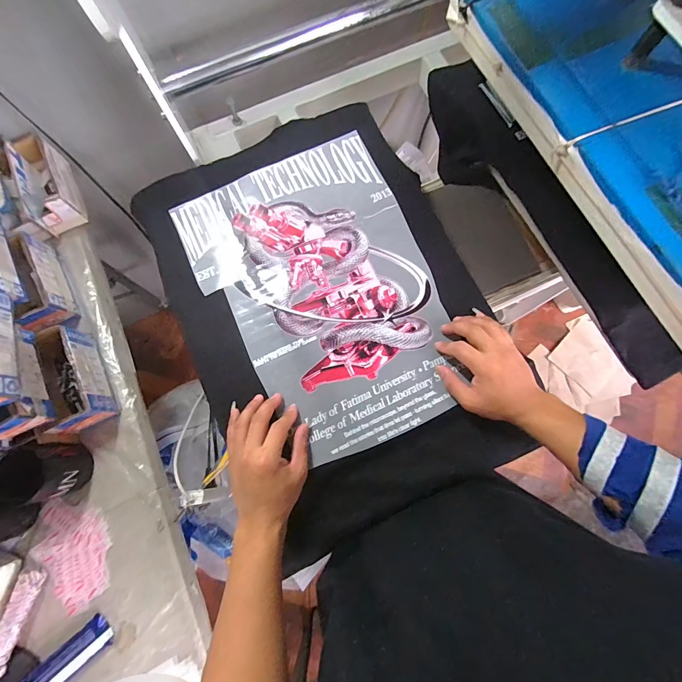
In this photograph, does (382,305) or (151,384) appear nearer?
(382,305)

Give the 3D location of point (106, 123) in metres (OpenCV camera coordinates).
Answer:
(-0.476, -0.440, 0.703)

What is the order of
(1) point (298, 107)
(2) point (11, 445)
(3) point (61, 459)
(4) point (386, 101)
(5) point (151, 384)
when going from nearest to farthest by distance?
(2) point (11, 445) → (3) point (61, 459) → (1) point (298, 107) → (4) point (386, 101) → (5) point (151, 384)

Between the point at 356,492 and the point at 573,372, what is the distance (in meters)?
1.362

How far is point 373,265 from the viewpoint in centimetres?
51.1

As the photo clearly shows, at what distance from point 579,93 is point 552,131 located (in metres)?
0.057

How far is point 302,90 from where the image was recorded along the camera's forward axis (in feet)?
2.419

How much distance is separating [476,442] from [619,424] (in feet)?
4.313

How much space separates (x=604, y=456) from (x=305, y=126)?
0.639m

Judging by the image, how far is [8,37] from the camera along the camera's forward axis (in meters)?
0.548

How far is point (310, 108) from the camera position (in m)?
0.754

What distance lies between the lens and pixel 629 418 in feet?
4.476

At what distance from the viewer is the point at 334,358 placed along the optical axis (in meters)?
0.480

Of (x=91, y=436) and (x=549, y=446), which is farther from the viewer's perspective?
(x=91, y=436)

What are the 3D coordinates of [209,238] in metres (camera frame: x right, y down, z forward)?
(-0.200, -0.156, 0.530)

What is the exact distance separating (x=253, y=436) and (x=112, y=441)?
1.144ft

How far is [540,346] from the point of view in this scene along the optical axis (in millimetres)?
1422

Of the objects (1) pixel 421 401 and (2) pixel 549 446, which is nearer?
(2) pixel 549 446

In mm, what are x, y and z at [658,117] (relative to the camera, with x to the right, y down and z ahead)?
(376, -265, 411)

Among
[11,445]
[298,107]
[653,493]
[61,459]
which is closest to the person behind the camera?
[653,493]

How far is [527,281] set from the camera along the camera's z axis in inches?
23.51

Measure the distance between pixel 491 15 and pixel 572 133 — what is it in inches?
8.05

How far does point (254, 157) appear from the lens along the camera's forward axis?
1.936 ft
